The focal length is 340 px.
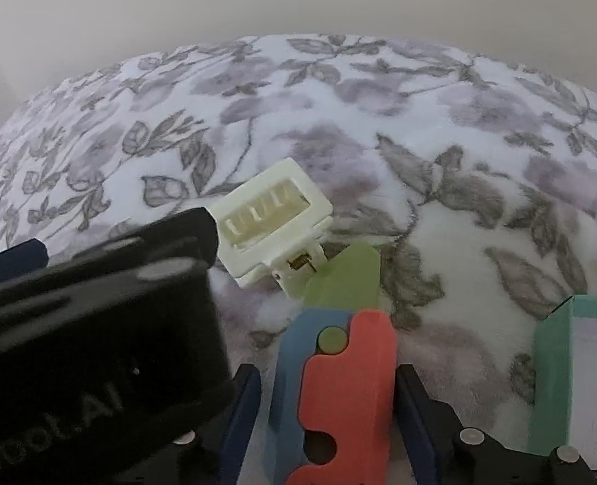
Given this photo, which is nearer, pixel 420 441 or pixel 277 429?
pixel 420 441

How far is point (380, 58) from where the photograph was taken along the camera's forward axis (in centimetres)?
25.1

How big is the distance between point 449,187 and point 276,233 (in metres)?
0.094

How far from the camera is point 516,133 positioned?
18.1 cm

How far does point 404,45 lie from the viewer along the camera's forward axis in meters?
0.263

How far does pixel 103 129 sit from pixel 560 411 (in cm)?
38.0

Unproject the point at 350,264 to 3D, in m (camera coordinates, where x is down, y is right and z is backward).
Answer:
(0.009, 0.021, -0.136)

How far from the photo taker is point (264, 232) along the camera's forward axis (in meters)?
0.137

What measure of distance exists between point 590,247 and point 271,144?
19.2 cm

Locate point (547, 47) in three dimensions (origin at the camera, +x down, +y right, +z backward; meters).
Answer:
(-0.202, 0.233, -0.220)

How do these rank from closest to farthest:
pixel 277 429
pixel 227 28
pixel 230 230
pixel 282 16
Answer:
1. pixel 277 429
2. pixel 230 230
3. pixel 282 16
4. pixel 227 28

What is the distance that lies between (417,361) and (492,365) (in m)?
0.032

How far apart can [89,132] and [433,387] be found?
14.05 inches

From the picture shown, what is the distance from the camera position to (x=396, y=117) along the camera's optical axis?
0.201 metres

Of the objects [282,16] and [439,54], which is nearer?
[439,54]

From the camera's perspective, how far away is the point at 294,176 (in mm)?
146

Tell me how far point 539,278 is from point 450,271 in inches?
1.81

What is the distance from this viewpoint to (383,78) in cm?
23.0

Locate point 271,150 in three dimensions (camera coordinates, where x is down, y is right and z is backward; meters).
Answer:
(-0.057, -0.017, -0.201)

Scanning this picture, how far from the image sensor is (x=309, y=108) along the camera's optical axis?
21.9 cm

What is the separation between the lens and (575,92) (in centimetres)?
20.6

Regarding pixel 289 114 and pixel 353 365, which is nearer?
pixel 353 365

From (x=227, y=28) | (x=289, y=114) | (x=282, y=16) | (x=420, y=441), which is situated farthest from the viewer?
(x=227, y=28)
